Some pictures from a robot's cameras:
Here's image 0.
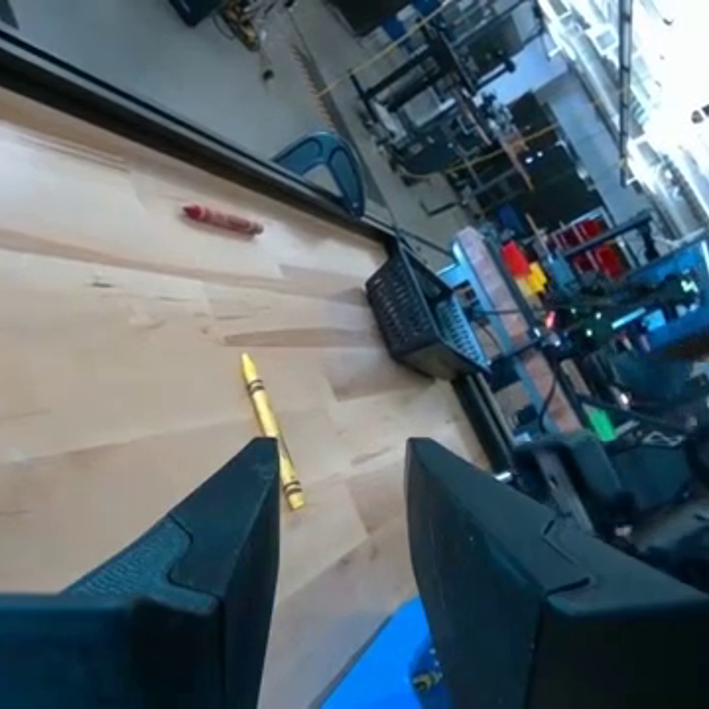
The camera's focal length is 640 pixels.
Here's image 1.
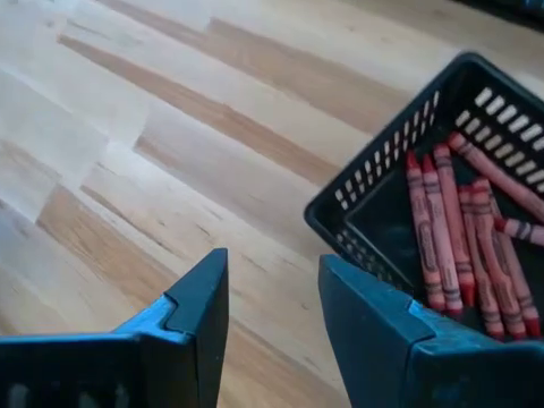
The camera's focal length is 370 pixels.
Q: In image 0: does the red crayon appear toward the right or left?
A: Left.
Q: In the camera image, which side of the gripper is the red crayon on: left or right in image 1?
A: Right.
